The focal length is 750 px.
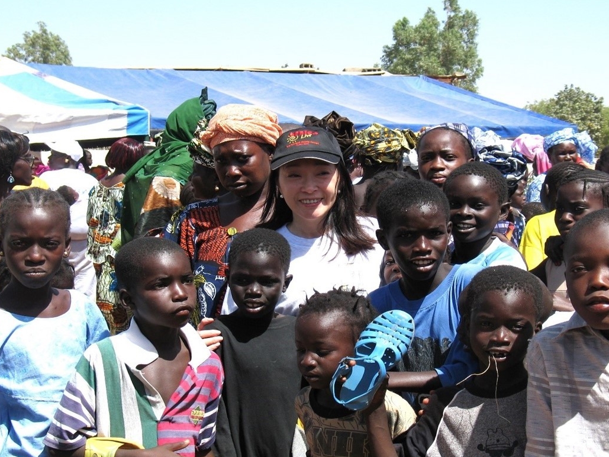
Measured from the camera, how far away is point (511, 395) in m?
2.31

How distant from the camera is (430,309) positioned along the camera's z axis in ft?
8.54

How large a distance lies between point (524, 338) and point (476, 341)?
156 mm

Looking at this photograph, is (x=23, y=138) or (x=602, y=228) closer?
(x=602, y=228)

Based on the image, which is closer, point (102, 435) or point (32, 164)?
point (102, 435)

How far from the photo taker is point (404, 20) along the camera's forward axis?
46.0 meters

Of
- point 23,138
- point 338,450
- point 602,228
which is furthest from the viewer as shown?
point 23,138

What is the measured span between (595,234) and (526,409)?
609mm

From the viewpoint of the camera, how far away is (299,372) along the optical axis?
2.79m

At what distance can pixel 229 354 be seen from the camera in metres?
2.77

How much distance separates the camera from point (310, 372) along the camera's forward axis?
244cm

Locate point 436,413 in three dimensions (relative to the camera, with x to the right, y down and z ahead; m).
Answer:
(0.42, 0.59, 2.36)

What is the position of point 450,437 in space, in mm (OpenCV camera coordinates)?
(449, 646, 2296)

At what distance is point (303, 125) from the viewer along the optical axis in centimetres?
355

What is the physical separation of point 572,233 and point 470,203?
1.01 metres

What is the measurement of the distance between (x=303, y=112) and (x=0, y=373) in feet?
41.8

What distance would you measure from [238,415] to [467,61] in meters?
45.6

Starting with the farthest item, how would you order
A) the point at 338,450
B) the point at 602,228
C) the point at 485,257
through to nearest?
the point at 485,257 > the point at 338,450 > the point at 602,228

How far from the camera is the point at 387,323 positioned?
7.13 feet

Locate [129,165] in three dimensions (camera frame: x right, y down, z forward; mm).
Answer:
(-1618, -582, 6927)

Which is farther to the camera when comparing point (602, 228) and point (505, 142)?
point (505, 142)

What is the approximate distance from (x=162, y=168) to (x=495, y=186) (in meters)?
2.54

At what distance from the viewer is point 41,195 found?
3.07 metres
